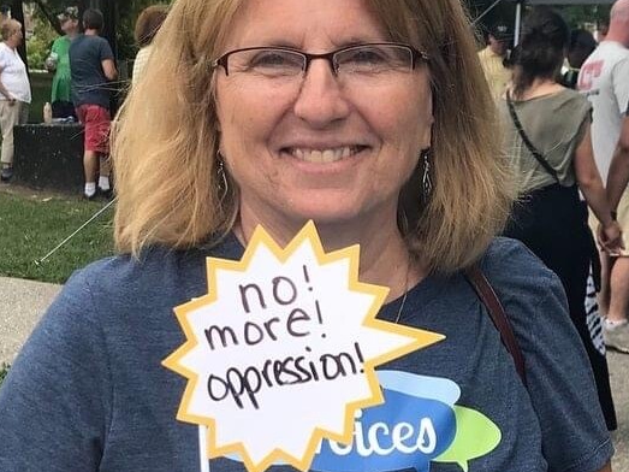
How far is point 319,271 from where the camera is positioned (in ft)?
4.35

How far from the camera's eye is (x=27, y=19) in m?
45.0

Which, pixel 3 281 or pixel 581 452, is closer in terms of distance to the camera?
pixel 581 452

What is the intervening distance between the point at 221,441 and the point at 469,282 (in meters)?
0.48

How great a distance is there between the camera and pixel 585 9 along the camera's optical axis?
25145 millimetres

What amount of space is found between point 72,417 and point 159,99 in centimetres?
48

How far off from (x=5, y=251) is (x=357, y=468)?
26.1ft

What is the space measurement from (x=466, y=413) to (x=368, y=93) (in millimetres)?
425

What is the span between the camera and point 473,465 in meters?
1.44

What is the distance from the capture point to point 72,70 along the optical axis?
1134 centimetres

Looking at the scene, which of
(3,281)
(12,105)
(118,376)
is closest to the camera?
(118,376)

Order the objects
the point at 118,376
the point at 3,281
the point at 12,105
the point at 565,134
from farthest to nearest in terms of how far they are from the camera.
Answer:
1. the point at 12,105
2. the point at 3,281
3. the point at 565,134
4. the point at 118,376

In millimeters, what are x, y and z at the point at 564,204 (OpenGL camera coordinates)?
(1038, 132, -4812)

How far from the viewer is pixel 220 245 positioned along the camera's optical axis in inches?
61.7

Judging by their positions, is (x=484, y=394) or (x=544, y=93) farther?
(x=544, y=93)

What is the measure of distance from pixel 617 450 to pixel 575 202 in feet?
3.71

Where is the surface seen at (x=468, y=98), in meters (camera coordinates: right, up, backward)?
(0.22, 0.20, -1.69)

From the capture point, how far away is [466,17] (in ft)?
5.37

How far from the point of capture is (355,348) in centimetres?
132

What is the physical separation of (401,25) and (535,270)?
0.42 meters

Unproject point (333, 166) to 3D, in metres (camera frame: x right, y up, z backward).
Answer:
(0.02, 0.09, -1.48)

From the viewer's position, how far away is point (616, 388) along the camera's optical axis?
19.6 feet

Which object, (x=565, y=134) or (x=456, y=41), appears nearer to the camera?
(x=456, y=41)
